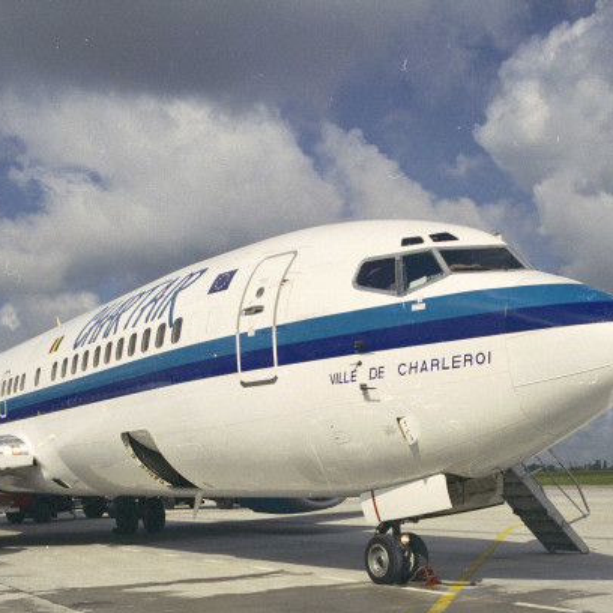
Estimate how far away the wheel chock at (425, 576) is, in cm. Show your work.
Edge pixels: (411, 576), (441, 584)
True size ≈ 34.8 cm
Size in the image = √((441 − 411)² + (584 − 576)²) = 31 px
Focal length ≈ 830 px
Distance from the camera = focal length × true size ÷ size in the image = 830 × 34.8 ÷ 31 = 931.7 cm
